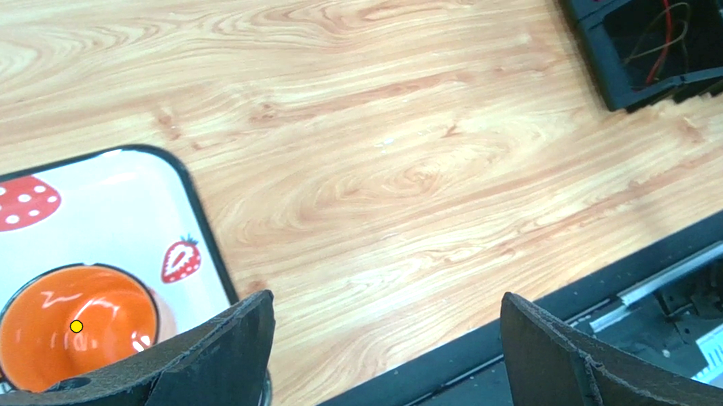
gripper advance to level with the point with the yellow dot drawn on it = 8.5 cm.
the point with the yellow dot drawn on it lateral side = Left.
